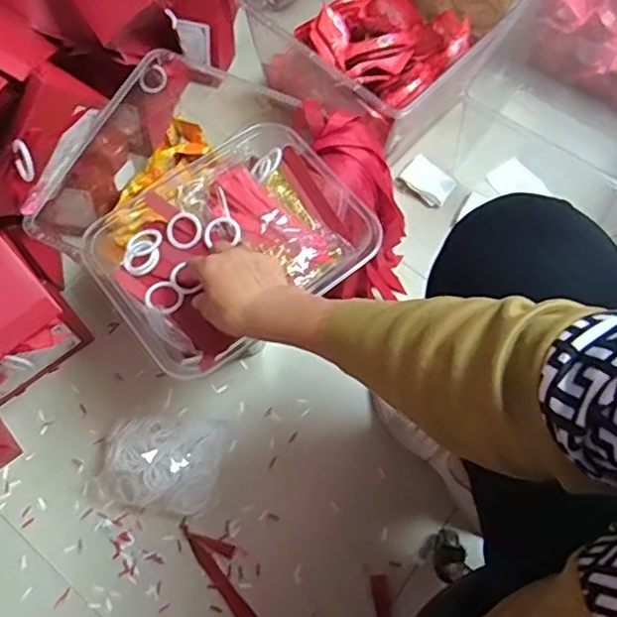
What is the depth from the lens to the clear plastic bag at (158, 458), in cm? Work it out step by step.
Edge pixels: (102, 447), (232, 447)
Actual span across the view ≈ 15.9 cm
Span in pixels = 232 − 102 = 130 px
Focal length ≈ 590 px
Depth = focal length × actual span / span in pixels = 590 × 15.9 / 130 = 72.2 cm
